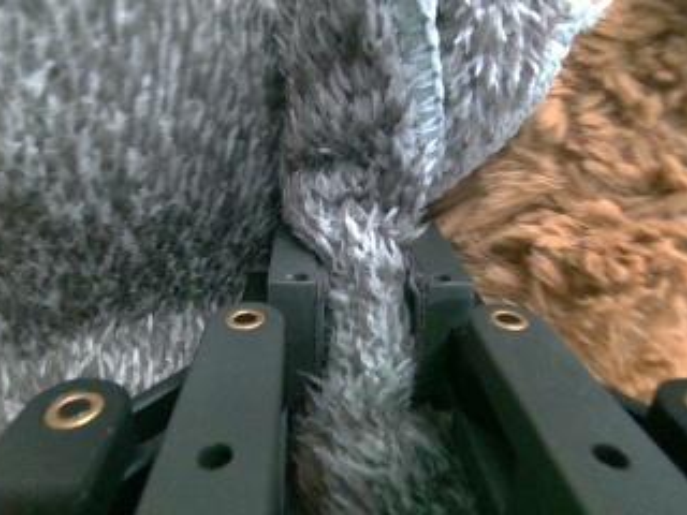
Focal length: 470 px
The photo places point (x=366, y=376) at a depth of 84 millimetres.
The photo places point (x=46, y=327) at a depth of 121 millimetres.
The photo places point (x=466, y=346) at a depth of 78 millimetres.
